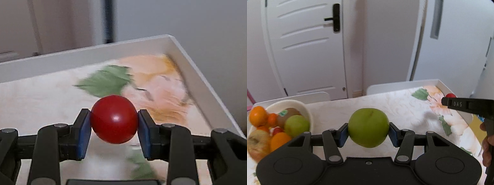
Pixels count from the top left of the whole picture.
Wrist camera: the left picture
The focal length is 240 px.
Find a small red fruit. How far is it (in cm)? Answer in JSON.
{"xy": [114, 123], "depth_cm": 12.7}
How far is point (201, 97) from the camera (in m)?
0.252
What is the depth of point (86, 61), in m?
0.306
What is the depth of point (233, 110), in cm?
69.7
